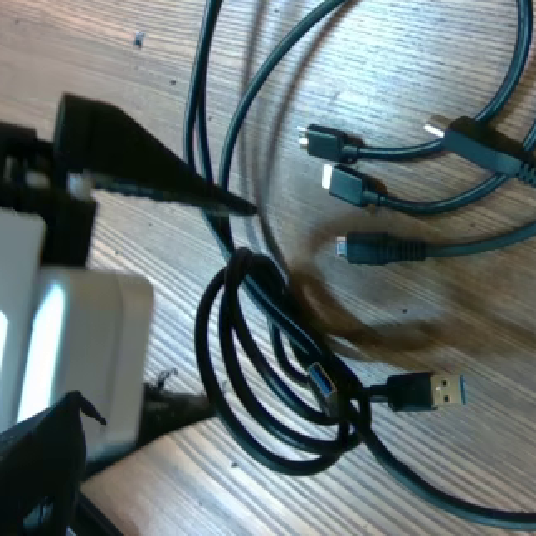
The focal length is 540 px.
Robot self-check: advance 20 cm in gripper direction; still short of the connector at [365, 248]?
No.
Looking at the image, how far left or right of the fingertips is the connector at [365, 248], in centimetres?
right: 1.6
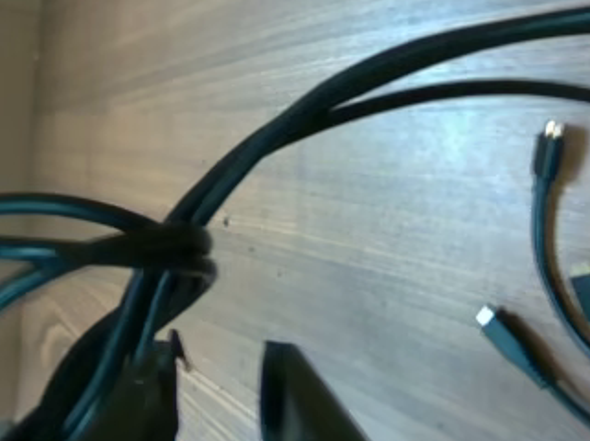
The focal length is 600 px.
Robot self-check: advance 9 cm in gripper direction; still short of the connector at [511, 344]?
Yes.
Looking at the image, how far left or right of the fingertips is the connector at [511, 344], in centimetres?
right: 14.0
